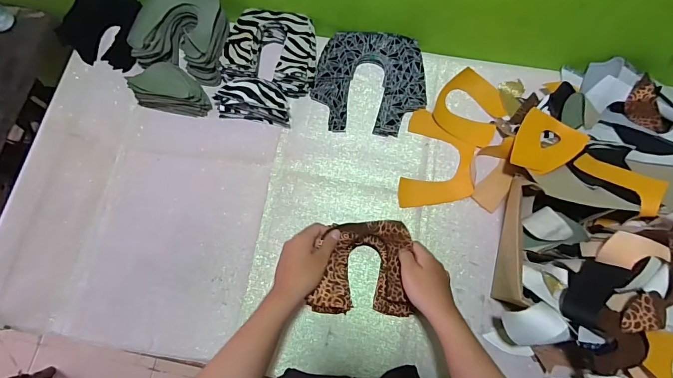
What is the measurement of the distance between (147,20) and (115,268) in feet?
1.43

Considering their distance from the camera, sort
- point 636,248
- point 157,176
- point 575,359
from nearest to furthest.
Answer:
point 636,248
point 575,359
point 157,176

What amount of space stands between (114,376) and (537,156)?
1.45m

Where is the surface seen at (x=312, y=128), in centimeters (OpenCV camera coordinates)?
(-4.3, -10.7, 66.9)

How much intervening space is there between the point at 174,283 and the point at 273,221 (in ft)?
0.60

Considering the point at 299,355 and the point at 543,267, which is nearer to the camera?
the point at 543,267

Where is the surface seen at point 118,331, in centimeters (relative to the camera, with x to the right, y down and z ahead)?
(-33.8, 22.1, 58.6)

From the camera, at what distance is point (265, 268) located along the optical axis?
2.007 feet

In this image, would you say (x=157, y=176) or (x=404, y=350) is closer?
(x=404, y=350)

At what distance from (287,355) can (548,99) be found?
59.7 cm

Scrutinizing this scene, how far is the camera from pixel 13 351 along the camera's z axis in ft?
4.25

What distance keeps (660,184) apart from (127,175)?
81.7 cm

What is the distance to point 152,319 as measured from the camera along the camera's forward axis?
588 millimetres

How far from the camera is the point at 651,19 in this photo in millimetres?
559

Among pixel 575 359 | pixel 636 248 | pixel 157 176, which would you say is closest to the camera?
pixel 636 248

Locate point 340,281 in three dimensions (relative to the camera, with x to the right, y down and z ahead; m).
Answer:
(0.006, 0.126, 0.517)

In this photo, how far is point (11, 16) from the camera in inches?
29.62

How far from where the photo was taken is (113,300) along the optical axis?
1.982 feet

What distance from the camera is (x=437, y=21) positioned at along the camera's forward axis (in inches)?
25.26

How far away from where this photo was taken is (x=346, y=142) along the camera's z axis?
2.176ft

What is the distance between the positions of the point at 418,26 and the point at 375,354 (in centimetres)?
54.8

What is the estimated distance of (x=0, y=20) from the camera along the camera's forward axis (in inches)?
28.97
